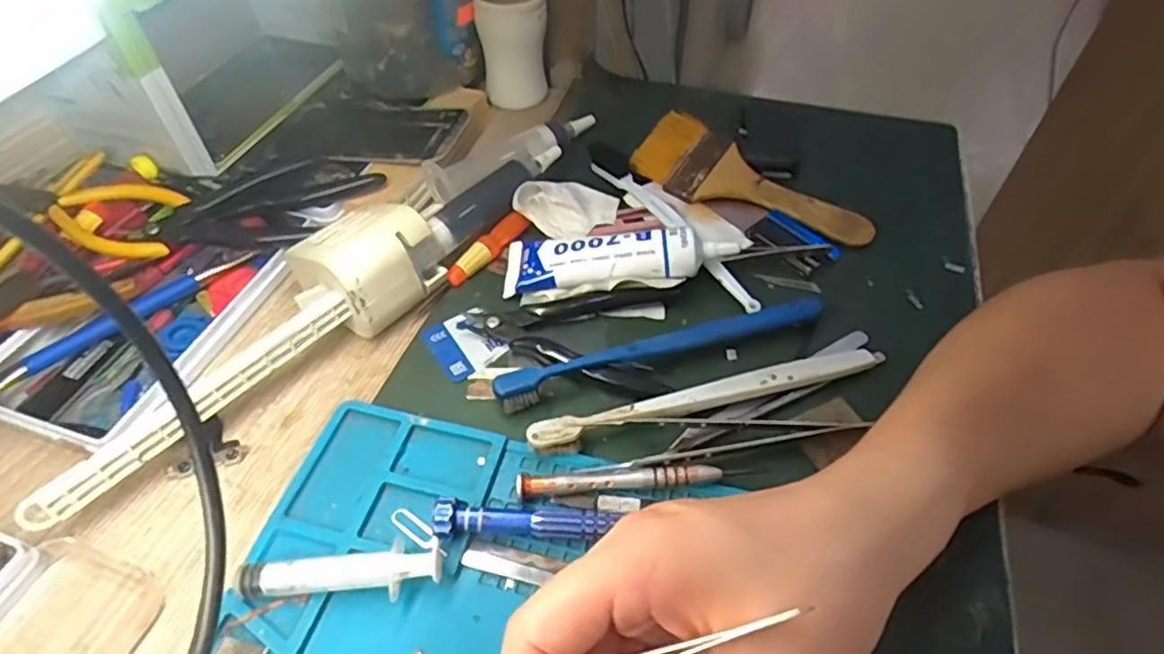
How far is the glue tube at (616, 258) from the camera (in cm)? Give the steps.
Opposite edges: (505, 271), (705, 250)
Physical span across the view ≈ 11.7 cm
Span in the image = sqrt((705 - 505)^2 + (271 - 250)^2) = 201 px
Focal length ≈ 640 px
Distance = focal length * physical span / span in the image = 640 * 11.7 / 201 = 37.3 cm
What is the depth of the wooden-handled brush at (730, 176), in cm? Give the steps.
Opposite edges: (657, 122), (866, 244)
Physical span across the view ≈ 16.2 cm
Span in the image = sqrt((866 - 657)^2 + (244 - 122)^2) = 242 px
Distance = focal length * physical span / span in the image = 640 * 16.2 / 242 = 42.8 cm
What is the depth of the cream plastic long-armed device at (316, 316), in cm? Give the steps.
Opposite edges: (16, 524), (419, 285)
Physical span across the view ≈ 23.7 cm
Span in the image = sqrt((419 - 16)^2 + (524 - 285)^2) = 469 px
Distance = focal length * physical span / span in the image = 640 * 23.7 / 469 = 32.3 cm
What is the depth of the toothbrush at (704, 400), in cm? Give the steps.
Opposite edges: (525, 439), (881, 352)
Physical span across the view ≈ 18.1 cm
Span in the image = sqrt((881 - 525)^2 + (439 - 352)^2) = 366 px
Distance = focal length * physical span / span in the image = 640 * 18.1 / 366 = 31.7 cm
